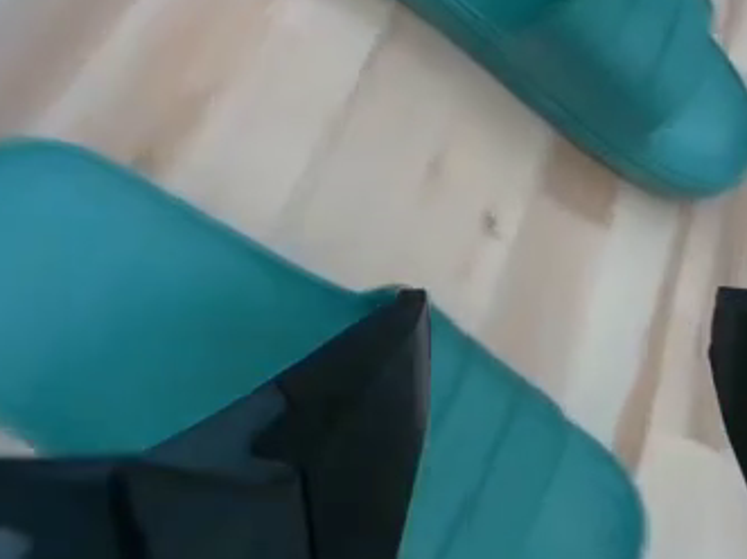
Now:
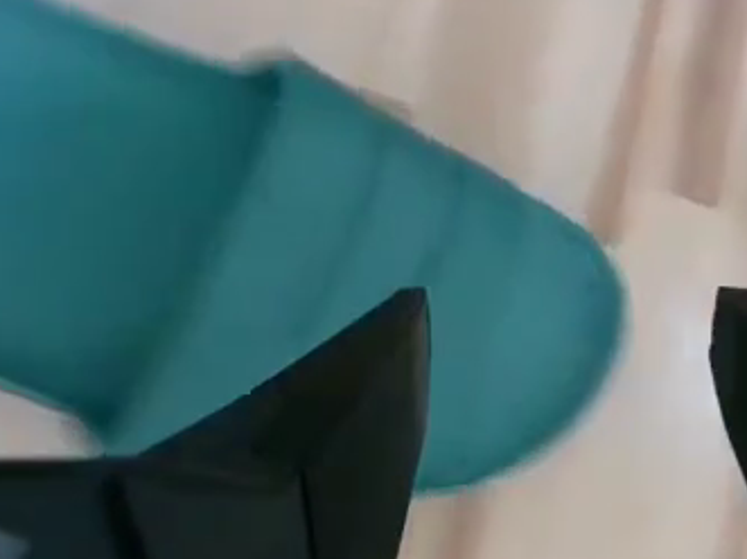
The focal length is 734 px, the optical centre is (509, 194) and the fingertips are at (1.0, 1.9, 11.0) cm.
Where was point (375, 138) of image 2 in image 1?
[461, 355]
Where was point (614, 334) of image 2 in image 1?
[638, 550]
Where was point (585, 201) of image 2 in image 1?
[614, 437]
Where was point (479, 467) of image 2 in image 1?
out of view
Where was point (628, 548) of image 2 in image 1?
out of view
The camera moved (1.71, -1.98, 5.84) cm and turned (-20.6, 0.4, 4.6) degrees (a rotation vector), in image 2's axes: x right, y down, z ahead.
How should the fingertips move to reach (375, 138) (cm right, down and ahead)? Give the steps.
Same point in image 1: (461, 355)
Lens distortion: small
Without the rotation = (461, 355) rotated by (20.6, -0.4, -4.6) degrees = (459, 92)
Disparity in x = 459 - 375 = 84 px
Pixels from centre = 459 - 509 = -50 px
Depth = (focal length · move right - pixels from centre · move ahead) / disparity = (734 · 1.71 - (-50) · 5.84) / 84 = (1255.14 - (-292)) / 84 = 1547.14 / 84 = 18.4 cm
Right of the camera = (x - centre x) · depth / focal length = (375 - 509) · 18.4 / 734 = -3.4 cm
Down from the camera = (y - centre y) · depth / focal length = (138 - 194) · 18.4 / 734 = -1.4 cm
From the fingertips = (right, down, depth) - fingertips = (-3.4, -1.4, 18.4) - (1.0, 1.9, 11.0) = (-4.4, -3.3, 7.4) cm
Between the fingers? no
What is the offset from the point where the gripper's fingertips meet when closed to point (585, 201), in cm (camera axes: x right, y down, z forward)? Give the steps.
Same point in image 1: (614, 437)
Lens distortion: small
Without the rotation = (614, 437) rotated by (20.6, -0.4, -4.6) degrees = (612, 156)
Disparity in y = 156 - 201 = -45 px
Pixels from centre = 156 - 194 = -38 px
Depth = (focal length · move down - pixels from centre · move ahead) / disparity = (734 · (-1.98) - (-38) · 5.84) / (-45) = (-1453.32 - (-221.92)) / (-45) = -1231.4 / (-45) = 27.4 cm
Right of the camera = (x - centre x) · depth / focal length = (585 - 509) · 27.4 / 734 = 2.8 cm
Down from the camera = (y - centre y) · depth / focal length = (201 - 194) · 27.4 / 734 = 0.3 cm
From the fingertips = (right, down, depth) - fingertips = (2.8, 0.3, 27.4) - (1.0, 1.9, 11.0) = (1.8, -1.6, 16.4) cm
Between the fingers? no
